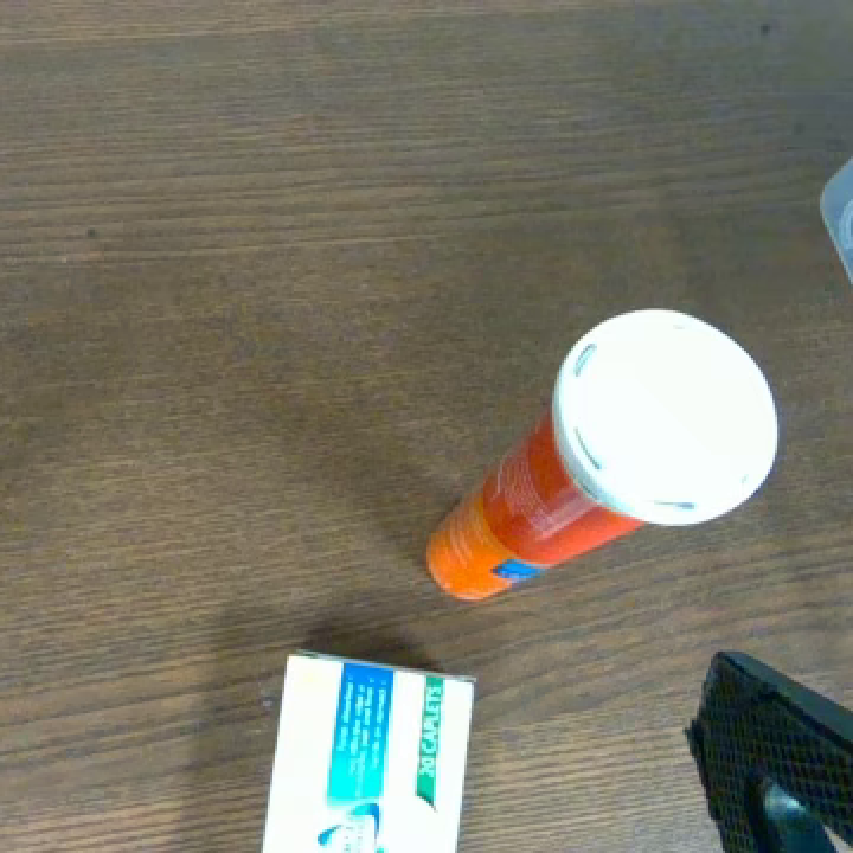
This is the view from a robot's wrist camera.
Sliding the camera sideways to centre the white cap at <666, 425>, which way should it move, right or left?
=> Right.
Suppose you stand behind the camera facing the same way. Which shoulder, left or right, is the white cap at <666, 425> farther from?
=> Left.
